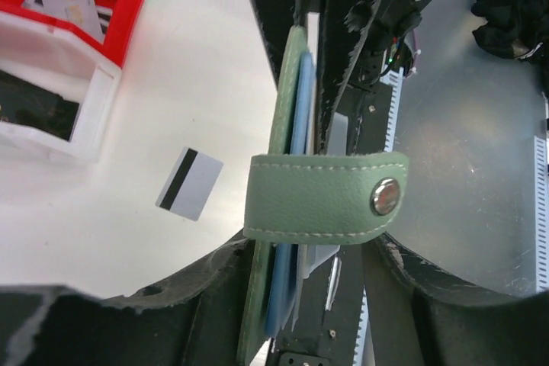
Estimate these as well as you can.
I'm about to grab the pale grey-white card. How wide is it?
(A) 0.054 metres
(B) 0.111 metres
(A)
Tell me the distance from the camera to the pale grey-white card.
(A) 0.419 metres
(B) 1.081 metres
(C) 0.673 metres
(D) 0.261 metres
(A)
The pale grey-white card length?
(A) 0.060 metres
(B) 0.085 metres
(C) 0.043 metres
(B)
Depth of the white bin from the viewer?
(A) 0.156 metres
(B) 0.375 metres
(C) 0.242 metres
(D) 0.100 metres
(B)
